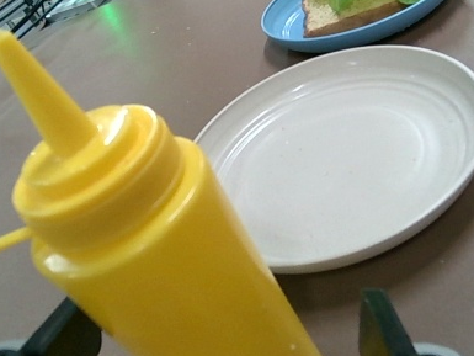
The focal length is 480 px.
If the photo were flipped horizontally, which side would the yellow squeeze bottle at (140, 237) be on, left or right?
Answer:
right
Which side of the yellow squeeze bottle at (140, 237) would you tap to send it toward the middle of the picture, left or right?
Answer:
left
